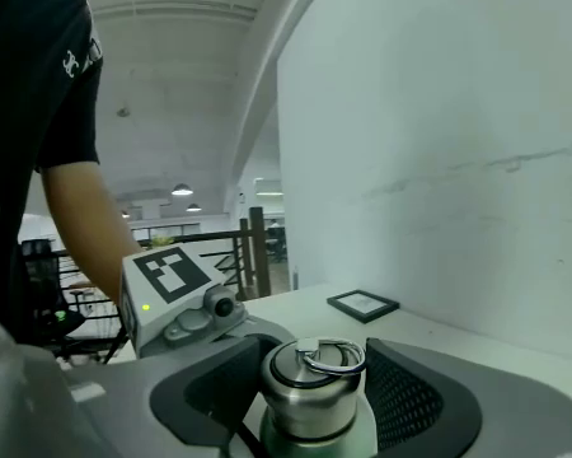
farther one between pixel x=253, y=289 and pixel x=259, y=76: Pixel x=253, y=289
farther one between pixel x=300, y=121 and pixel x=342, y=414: Pixel x=300, y=121
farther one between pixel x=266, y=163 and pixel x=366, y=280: Pixel x=266, y=163
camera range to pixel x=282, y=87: 97.8 cm
